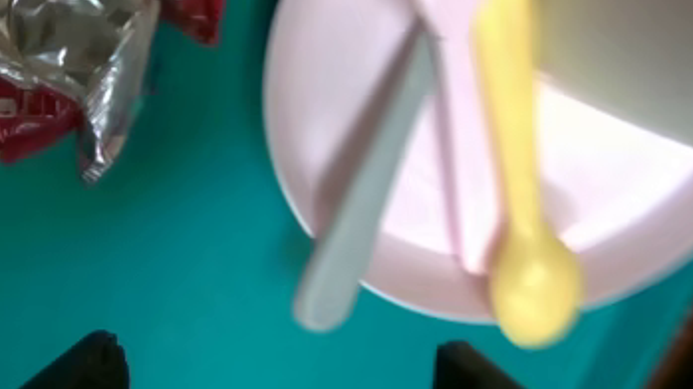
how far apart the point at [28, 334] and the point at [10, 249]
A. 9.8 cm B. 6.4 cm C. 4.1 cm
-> C.
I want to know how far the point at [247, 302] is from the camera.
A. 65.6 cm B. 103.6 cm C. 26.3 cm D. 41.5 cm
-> C.
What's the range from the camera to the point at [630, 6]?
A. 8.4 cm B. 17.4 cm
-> B.
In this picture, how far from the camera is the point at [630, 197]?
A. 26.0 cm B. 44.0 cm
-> A.
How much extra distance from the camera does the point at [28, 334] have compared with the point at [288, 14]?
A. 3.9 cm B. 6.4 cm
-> B.
